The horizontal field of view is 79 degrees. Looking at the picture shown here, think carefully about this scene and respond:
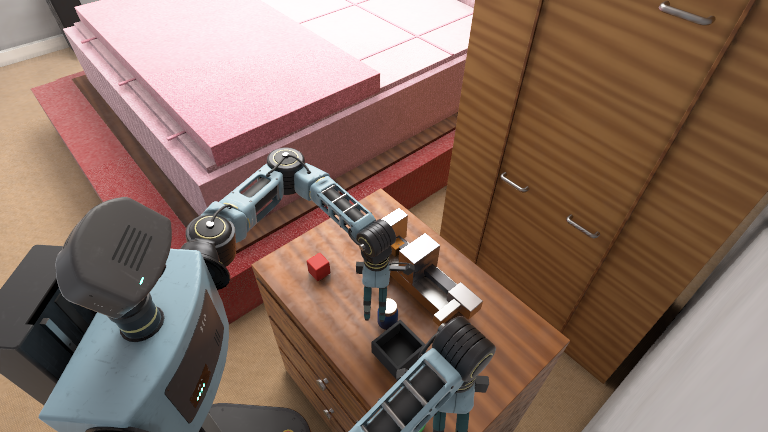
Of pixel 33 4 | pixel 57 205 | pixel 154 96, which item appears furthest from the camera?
pixel 33 4

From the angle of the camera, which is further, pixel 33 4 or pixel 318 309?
pixel 33 4

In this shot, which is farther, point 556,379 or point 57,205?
point 57,205

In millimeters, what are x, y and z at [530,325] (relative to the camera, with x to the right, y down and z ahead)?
(402, 301, 1272)

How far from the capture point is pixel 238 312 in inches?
81.22

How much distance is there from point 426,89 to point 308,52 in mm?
616

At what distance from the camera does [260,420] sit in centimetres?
155.0

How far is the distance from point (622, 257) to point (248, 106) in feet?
5.037

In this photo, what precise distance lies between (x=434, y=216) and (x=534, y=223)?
83.5 centimetres

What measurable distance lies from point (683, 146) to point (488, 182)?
2.425 ft

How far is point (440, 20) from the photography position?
2.704 metres

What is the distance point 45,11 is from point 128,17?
1719mm

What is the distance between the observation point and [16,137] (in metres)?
2.972

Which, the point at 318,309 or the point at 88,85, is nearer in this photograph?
the point at 318,309

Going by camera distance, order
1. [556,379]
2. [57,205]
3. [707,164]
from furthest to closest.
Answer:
[57,205]
[556,379]
[707,164]

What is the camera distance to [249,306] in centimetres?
209.2

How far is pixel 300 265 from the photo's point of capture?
140.3 cm

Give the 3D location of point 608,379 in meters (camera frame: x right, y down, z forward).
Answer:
(0.928, 0.676, 1.914)

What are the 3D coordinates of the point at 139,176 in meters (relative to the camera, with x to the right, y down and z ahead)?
(-1.193, -0.193, 2.259)

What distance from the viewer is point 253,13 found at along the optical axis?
2557mm

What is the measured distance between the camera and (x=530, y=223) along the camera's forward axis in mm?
1771

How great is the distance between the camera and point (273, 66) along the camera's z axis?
7.114 feet

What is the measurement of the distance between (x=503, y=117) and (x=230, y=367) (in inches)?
58.03
